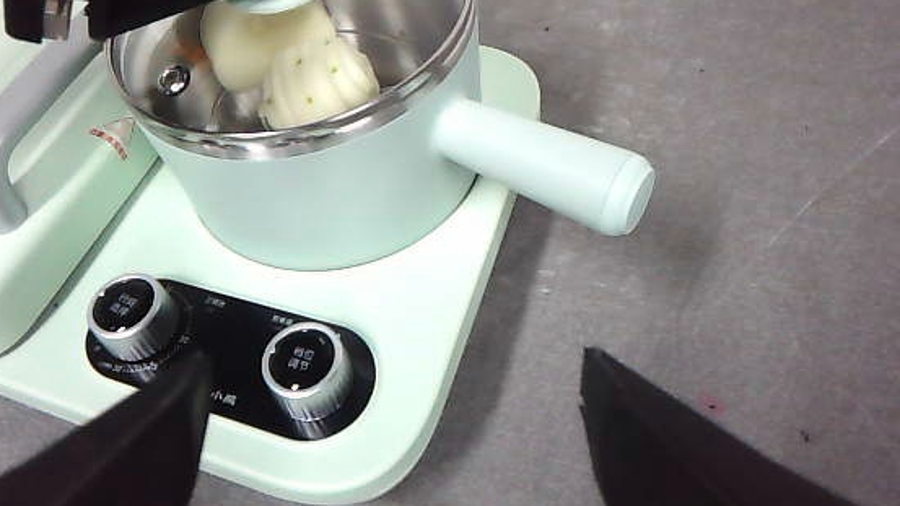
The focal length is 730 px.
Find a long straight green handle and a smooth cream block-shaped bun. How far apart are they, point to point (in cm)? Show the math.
Long straight green handle: pixel (542, 163), depth ≈ 27.8 cm
Smooth cream block-shaped bun: pixel (251, 38), depth ≈ 34.7 cm
Difference in the image plane ≈ 13.8 cm
Depth difference = 34.7 - 27.8 = 6.9 cm
Distance = √(difference in the image plane² + depth difference²) = √(13.8² + 6.9²) = 15.4 cm
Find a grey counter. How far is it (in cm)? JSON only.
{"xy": [772, 7], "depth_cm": 48.4}
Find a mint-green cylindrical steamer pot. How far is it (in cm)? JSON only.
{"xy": [331, 163], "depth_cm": 28.3}
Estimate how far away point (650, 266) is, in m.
0.376
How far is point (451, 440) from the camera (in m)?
0.335
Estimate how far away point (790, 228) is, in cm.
37.8
